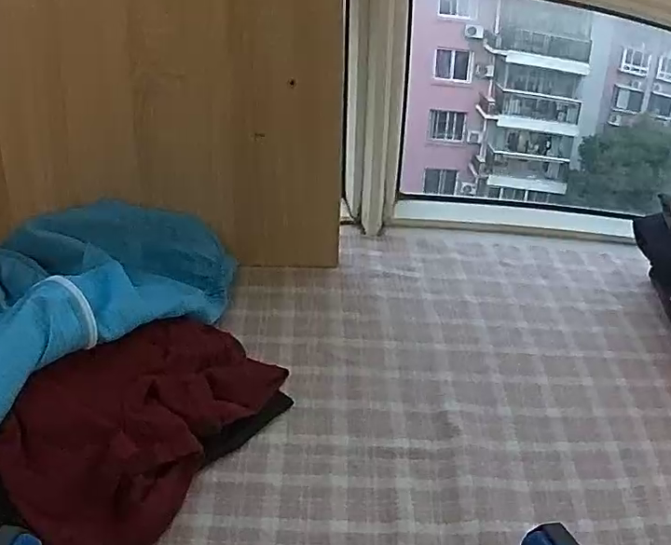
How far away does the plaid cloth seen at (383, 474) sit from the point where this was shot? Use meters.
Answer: Approximately 0.413 meters.
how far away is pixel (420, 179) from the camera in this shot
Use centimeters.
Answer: Approximately 71.6 centimeters.
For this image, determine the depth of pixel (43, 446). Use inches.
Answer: Approximately 12.7 inches.
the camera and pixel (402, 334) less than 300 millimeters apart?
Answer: Nope.
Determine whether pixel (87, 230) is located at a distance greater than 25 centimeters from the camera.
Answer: Yep.
